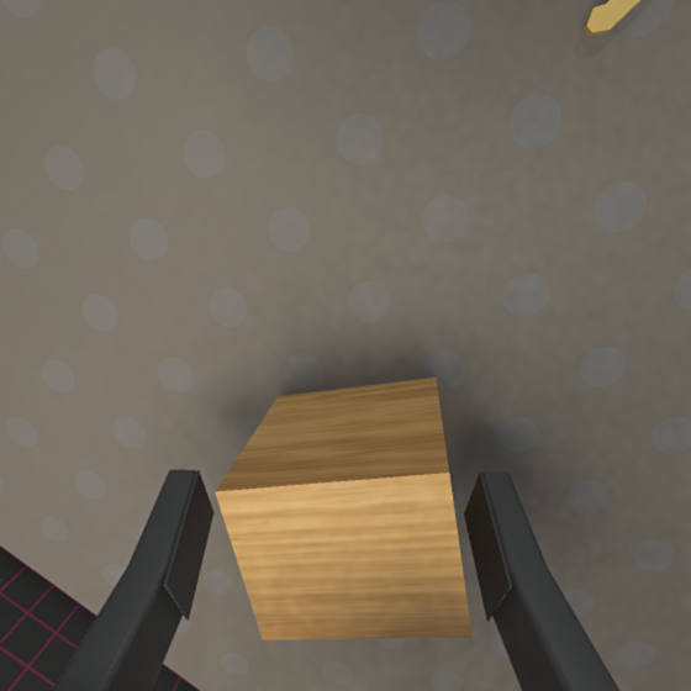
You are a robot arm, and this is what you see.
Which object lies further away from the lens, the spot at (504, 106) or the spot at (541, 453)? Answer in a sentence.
Comparing the spot at (541, 453) and the spot at (504, 106), the more distant object is the spot at (541, 453).
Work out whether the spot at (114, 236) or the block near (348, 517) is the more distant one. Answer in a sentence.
Looking at the spot at (114, 236) and the block near (348, 517), the one further back is the spot at (114, 236).
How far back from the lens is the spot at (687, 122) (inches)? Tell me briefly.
The scene depth at the spot at (687, 122) is 4.2 inches.
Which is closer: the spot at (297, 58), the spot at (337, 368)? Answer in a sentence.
Looking at the spot at (297, 58) and the spot at (337, 368), the camera sits closer to the spot at (297, 58).
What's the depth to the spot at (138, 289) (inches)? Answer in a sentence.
From the look of it, the spot at (138, 289) is 5.5 inches from the camera.
